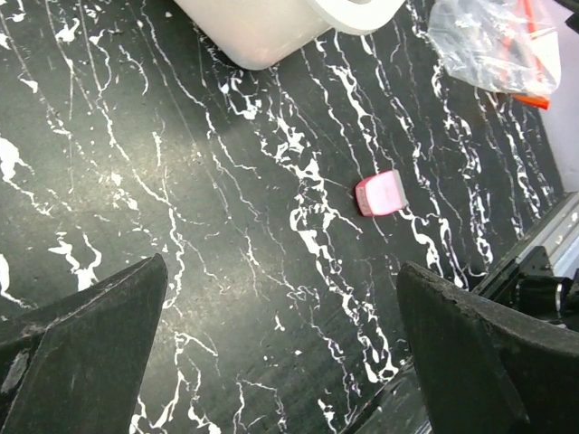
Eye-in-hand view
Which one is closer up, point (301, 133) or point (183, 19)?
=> point (183, 19)
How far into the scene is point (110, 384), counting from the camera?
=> around 105 mm
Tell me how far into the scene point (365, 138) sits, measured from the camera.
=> around 431 mm
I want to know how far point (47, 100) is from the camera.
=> around 268 mm
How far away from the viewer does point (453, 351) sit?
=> around 99 mm
